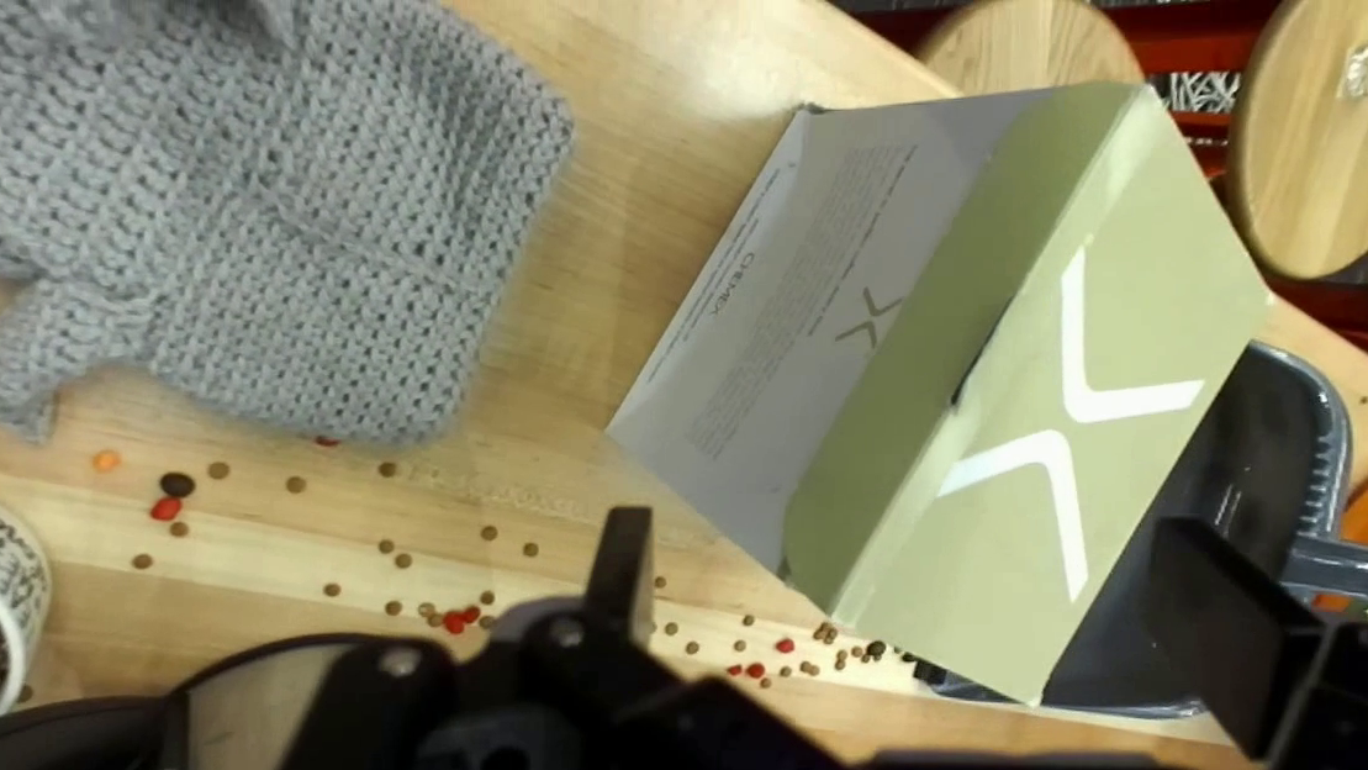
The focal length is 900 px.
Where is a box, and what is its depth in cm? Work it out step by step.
Pixel: (975, 306)
Endpoints: (804, 594), (1108, 84)
Size in pixels = √((1108 − 804)² + (594 − 84)²) = 594 px
Actual size ≈ 15.1 cm
Depth = focal length × actual size ÷ size in pixels = 900 × 15.1 ÷ 594 = 22.9 cm
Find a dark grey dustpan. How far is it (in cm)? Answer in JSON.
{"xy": [1260, 473], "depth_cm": 53.3}
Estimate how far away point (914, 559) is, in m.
0.240
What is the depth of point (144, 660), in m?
0.328
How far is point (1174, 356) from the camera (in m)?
0.275
